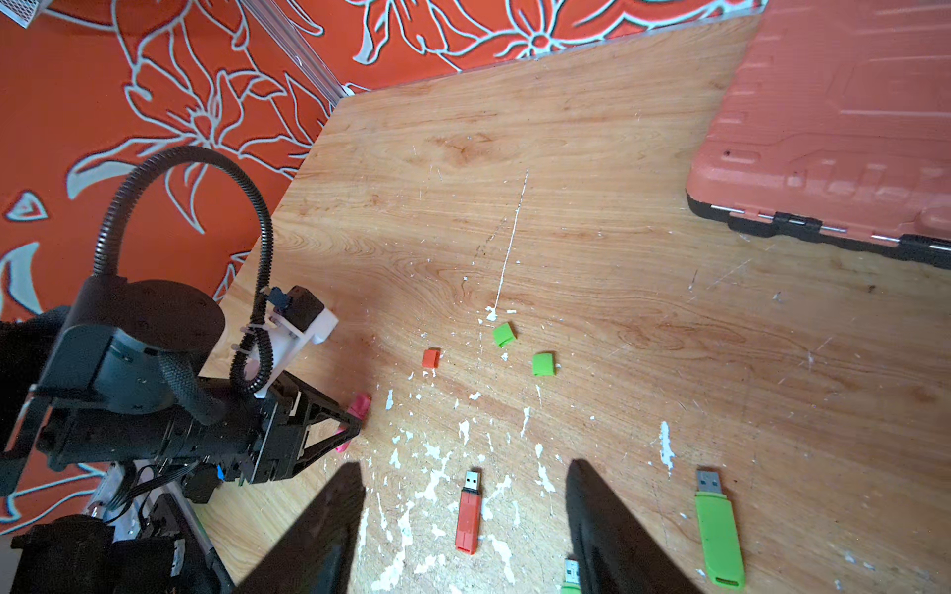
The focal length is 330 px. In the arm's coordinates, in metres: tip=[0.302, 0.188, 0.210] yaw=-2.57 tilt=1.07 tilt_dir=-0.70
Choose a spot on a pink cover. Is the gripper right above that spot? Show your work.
Pink cover: pixel (827, 143)
Where the gripper would land: (592, 493)
Gap right in the picture ≈ 0.187 m
Gap up in the picture ≈ 0.182 m
Picture right, in the arm's axes = (cos(yaw), sin(yaw)) = (cos(-2.57), sin(-2.57)) = (-0.841, -0.541)
Picture up, in the arm's axes = (-sin(yaw), cos(yaw)) = (0.541, -0.841)
Move = gap right × picture right + gap up × picture up = 0.187 × (-0.841, -0.541) + 0.182 × (0.541, -0.841) = (-0.059, -0.254) m
New position = tip + move = (0.302, 0.188) + (-0.059, -0.254) = (0.243, -0.066) m
Length of the move = √((-0.059)² + (-0.254)²) = 0.261 m
Lined up (within 0.02 m)? 0.261 ≥ 0.02, so no
